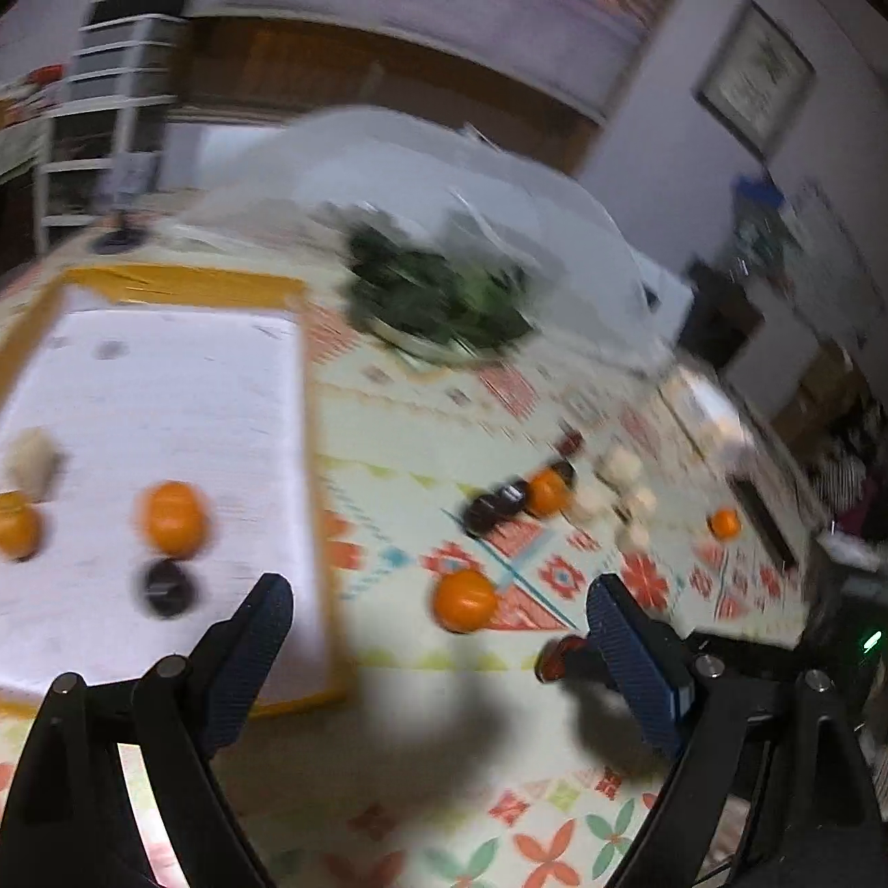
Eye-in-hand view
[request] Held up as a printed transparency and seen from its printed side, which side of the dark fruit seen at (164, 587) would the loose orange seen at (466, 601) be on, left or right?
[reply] Right.
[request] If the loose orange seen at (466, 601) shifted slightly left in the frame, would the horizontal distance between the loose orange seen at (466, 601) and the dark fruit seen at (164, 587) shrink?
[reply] Yes.
